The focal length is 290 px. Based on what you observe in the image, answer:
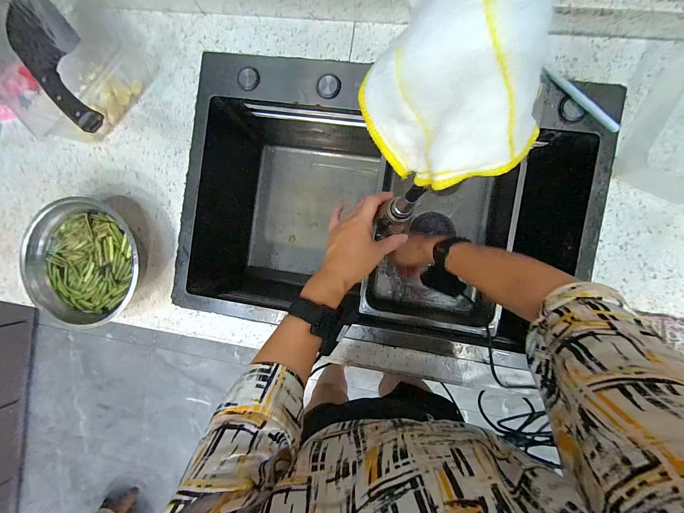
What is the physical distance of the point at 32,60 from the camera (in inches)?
17.82

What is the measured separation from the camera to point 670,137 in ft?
1.447

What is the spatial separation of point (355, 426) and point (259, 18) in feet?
2.131

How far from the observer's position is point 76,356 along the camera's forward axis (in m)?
1.388

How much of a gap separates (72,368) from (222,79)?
1620 mm

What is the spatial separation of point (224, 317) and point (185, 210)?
208 mm

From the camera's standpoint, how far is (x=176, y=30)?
0.532 metres

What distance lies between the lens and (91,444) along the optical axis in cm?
135.8

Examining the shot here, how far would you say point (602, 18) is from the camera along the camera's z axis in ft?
1.341

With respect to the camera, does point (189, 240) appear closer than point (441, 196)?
Yes

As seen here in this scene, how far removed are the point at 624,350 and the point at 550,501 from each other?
4.85 inches

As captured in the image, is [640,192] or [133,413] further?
[133,413]

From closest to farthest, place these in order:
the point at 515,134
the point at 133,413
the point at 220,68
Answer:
the point at 515,134 → the point at 220,68 → the point at 133,413

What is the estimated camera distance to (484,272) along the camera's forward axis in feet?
1.311

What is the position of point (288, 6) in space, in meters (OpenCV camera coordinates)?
(-0.087, -0.405, 0.476)

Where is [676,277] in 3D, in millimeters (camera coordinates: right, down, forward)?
(505, 31, 443)

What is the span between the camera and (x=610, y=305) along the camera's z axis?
267mm

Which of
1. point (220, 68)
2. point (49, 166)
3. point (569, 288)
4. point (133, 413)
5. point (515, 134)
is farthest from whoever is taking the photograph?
point (133, 413)

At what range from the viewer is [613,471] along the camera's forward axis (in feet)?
0.555

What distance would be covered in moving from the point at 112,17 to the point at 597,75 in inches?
32.26

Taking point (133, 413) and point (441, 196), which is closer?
point (441, 196)

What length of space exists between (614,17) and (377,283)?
0.533 metres

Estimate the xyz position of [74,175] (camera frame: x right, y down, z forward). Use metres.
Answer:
(-0.513, -0.155, 0.561)
